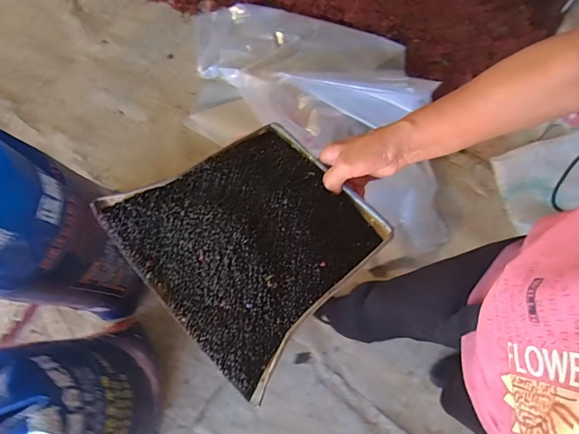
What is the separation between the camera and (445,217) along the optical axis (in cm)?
129.4

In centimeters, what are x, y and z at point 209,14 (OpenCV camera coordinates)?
(-31.6, -80.0, 156.7)

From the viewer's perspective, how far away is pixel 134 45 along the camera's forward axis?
5.050ft

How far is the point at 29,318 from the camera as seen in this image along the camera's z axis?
1.308 metres

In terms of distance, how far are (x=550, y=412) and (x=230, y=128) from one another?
1.245 metres

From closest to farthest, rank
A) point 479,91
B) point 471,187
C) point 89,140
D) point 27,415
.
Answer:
point 479,91
point 27,415
point 471,187
point 89,140

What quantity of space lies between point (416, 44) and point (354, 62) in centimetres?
21.6

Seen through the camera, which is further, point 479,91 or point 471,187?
point 471,187

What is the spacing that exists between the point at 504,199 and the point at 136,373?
1230 mm

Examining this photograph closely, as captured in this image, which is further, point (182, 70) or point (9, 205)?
point (182, 70)

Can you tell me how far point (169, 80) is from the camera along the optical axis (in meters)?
1.508

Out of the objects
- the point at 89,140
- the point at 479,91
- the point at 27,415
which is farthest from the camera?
the point at 89,140

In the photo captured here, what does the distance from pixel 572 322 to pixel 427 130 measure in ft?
0.736

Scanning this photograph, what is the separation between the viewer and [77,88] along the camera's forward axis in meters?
1.501

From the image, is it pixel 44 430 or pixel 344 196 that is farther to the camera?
pixel 44 430

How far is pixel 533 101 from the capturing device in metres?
0.390

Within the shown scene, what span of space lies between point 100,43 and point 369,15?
1026 mm

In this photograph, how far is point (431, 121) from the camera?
0.412m

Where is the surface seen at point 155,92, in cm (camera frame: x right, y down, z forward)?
(-50.7, -46.8, 150.0)

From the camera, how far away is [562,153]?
1.224 meters

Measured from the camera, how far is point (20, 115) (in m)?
1.480

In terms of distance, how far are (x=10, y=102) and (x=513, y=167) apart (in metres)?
1.798

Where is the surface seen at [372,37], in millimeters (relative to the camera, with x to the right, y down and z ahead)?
(295, -639, 1417)
